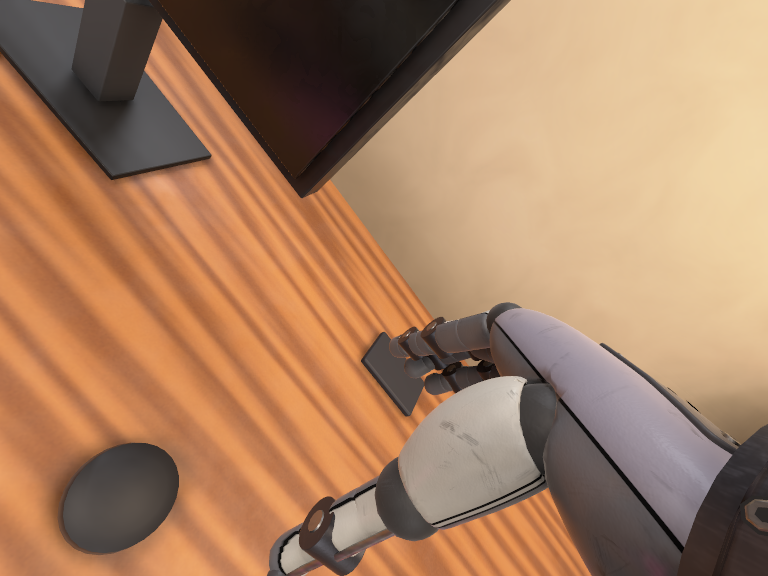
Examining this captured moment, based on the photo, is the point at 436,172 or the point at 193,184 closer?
the point at 193,184

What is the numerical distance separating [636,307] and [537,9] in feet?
4.00

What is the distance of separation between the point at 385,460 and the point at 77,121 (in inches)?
25.21

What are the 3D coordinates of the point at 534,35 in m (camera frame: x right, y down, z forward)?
(0.526, -0.883, 1.218)

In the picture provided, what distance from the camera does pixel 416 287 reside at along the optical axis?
1.92 m

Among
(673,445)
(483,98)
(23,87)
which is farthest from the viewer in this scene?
(483,98)

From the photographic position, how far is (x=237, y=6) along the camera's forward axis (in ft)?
1.07

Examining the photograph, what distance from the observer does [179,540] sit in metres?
0.35

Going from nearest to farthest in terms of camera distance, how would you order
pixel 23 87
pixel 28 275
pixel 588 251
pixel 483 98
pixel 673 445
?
pixel 673 445 < pixel 28 275 < pixel 23 87 < pixel 483 98 < pixel 588 251

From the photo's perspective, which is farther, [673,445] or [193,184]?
[193,184]

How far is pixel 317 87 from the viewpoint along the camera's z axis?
33.3 centimetres

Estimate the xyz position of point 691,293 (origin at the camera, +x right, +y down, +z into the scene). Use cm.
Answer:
(123.0, 2.2, 139.2)

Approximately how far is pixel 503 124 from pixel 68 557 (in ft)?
5.19

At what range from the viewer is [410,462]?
0.08 meters

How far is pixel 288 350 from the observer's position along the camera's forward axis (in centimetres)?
52.7

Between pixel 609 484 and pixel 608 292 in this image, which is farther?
pixel 608 292

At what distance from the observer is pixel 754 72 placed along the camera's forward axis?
1.05 meters

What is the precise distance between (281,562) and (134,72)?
1.966 ft

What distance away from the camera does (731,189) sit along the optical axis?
1.20 metres

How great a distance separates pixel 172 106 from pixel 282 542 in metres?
0.65

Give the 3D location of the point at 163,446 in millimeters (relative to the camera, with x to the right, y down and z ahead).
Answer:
(-235, 169, 372)

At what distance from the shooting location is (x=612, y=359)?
0.251ft

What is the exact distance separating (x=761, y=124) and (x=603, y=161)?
423 millimetres
